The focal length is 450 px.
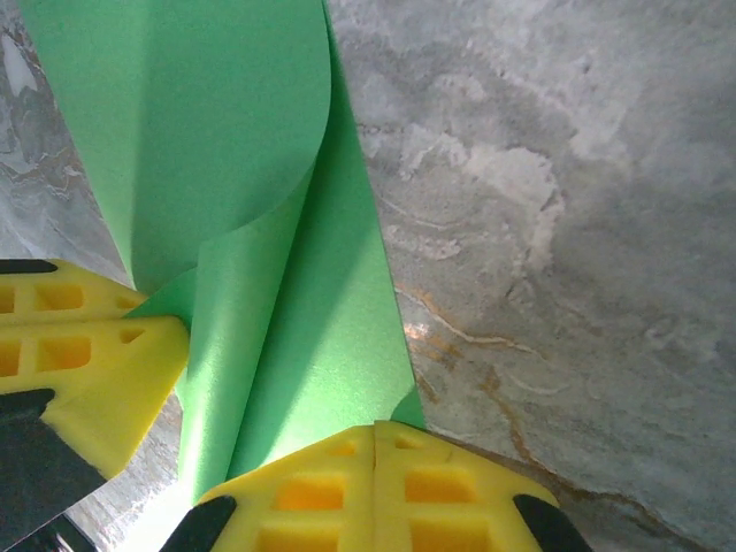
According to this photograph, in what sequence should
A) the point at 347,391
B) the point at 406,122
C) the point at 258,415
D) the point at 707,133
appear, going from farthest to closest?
the point at 258,415 > the point at 347,391 > the point at 406,122 > the point at 707,133

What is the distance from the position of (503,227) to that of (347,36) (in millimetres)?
38

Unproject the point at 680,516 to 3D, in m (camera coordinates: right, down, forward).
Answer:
(0.043, 0.034, 0.062)

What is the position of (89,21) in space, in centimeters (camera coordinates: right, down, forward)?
(-6.8, -6.2, 10.8)

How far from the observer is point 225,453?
0.126 meters

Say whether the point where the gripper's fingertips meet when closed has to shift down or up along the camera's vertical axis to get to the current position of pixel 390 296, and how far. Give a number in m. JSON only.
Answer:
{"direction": "up", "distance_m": 0.032}

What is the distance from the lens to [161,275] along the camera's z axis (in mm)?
128

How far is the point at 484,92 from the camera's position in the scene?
6.0cm

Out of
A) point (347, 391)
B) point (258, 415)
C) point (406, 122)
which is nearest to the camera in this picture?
point (406, 122)

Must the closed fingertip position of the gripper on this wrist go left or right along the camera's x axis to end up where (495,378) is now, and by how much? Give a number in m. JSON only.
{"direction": "right", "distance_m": 0.019}

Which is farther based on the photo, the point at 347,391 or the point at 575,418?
the point at 347,391

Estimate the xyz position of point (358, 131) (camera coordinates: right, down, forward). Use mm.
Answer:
(-2, -24, 74)

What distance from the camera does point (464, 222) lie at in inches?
2.67

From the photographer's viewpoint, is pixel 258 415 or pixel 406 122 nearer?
pixel 406 122

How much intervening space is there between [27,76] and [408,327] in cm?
14.9

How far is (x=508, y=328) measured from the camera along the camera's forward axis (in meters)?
0.069

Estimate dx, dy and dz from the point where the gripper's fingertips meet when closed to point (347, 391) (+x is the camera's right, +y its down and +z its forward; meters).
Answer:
(-0.006, -0.011, 0.001)

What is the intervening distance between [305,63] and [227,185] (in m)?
0.034

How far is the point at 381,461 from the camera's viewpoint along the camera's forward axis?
0.073 meters

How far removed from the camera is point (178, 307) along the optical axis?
0.394 ft

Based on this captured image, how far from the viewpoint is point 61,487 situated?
0.105m

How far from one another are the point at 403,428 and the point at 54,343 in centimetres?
8.3

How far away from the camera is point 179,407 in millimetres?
153

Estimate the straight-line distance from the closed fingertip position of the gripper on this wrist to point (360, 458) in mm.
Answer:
19

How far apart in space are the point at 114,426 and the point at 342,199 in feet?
0.258

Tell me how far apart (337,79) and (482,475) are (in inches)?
2.63
